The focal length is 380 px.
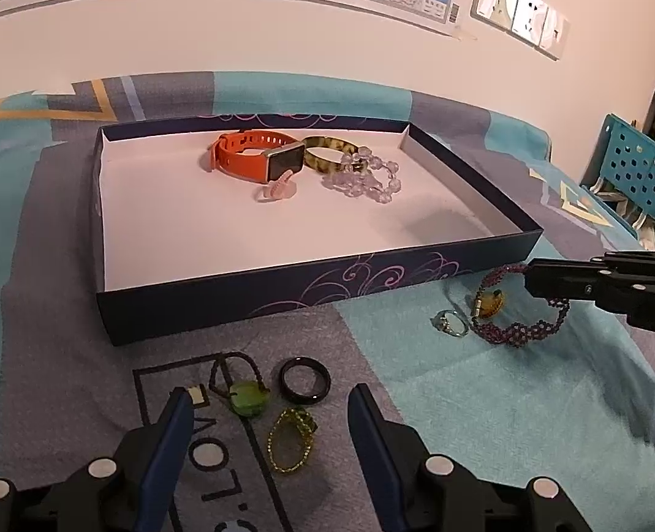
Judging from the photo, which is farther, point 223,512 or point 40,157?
point 40,157

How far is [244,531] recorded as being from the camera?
10.1cm

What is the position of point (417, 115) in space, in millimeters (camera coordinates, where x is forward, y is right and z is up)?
(470, 126, 202)

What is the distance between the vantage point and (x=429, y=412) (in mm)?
156

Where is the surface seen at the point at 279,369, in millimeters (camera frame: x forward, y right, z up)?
(156, -20, -44)

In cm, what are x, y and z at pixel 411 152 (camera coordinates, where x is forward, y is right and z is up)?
(37.5, 8.9, 11.9)

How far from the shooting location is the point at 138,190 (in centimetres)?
22.8

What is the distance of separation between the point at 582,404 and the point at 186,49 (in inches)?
17.42

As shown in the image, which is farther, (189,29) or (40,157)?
(189,29)

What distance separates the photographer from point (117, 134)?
0.801 feet

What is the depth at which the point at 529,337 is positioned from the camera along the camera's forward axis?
0.20 metres

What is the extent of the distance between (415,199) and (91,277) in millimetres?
243

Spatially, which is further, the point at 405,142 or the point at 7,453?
the point at 405,142

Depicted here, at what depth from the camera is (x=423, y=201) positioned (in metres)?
0.30

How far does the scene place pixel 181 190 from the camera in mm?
236

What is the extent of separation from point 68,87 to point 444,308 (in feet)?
1.23

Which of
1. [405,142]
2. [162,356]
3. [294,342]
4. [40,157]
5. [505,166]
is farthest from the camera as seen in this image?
[505,166]

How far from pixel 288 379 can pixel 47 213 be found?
0.19 meters

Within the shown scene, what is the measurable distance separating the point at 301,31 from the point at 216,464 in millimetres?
410

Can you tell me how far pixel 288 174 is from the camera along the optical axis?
0.839 feet

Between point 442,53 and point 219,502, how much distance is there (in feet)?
1.78

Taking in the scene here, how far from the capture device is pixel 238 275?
148mm

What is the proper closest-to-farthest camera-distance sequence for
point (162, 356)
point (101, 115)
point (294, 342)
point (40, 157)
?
point (162, 356)
point (294, 342)
point (40, 157)
point (101, 115)
